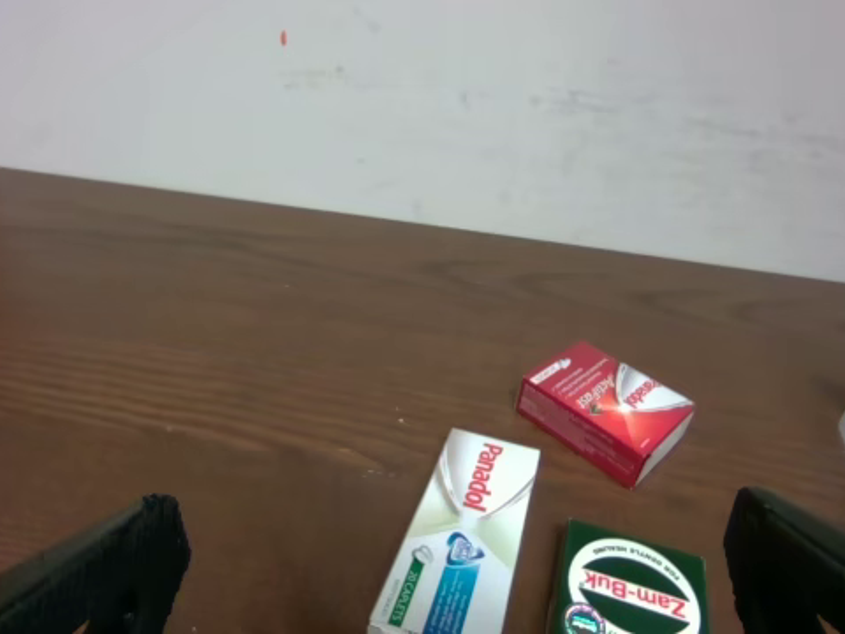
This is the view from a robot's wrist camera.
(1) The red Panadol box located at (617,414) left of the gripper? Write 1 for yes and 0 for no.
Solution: 0
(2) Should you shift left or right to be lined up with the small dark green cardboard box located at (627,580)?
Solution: right
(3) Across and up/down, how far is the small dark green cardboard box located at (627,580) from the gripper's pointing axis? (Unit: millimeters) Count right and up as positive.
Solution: [82, -141]
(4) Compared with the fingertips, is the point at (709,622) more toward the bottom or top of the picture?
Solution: bottom
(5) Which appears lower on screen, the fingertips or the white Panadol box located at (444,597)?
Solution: the white Panadol box located at (444,597)
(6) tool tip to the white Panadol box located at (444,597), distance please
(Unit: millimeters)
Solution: 157
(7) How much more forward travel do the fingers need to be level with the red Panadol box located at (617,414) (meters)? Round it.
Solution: 0.21
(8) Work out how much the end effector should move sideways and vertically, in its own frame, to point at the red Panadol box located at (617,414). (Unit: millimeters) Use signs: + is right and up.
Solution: [103, -127]
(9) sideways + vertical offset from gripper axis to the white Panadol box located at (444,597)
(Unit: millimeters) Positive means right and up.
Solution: [1, -131]
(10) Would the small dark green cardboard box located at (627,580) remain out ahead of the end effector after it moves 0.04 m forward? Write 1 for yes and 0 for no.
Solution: 1
